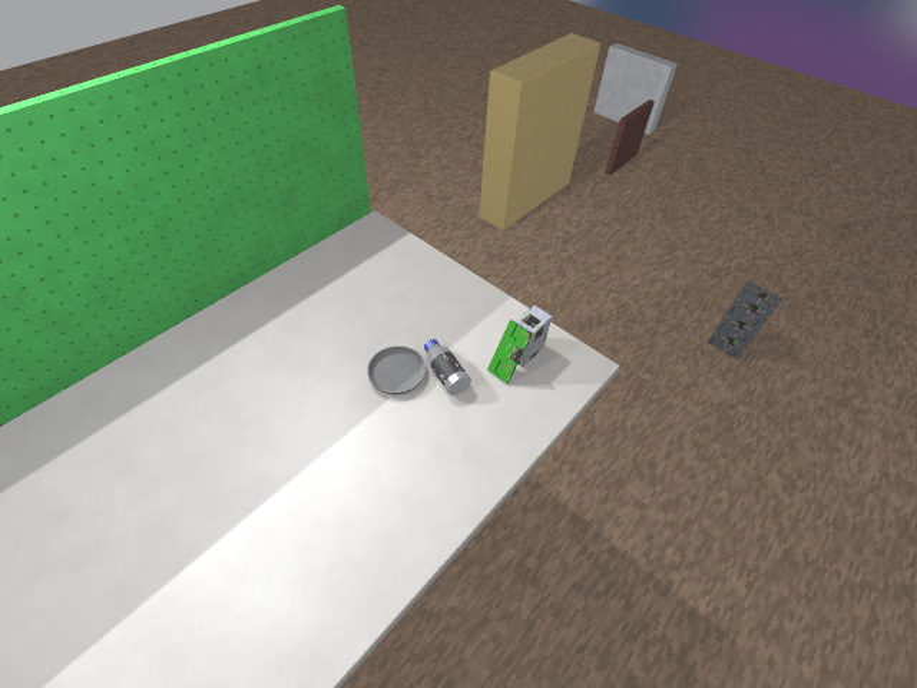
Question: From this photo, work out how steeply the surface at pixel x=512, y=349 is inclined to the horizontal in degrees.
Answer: 63°

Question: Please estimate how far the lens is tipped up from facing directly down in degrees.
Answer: 39°

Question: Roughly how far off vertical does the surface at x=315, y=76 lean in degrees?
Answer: 0°

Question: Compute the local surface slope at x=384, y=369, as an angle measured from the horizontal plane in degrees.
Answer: 1°

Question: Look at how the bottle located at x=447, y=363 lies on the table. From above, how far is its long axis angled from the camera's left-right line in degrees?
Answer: 59°

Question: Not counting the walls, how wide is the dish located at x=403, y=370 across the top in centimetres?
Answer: 11 cm

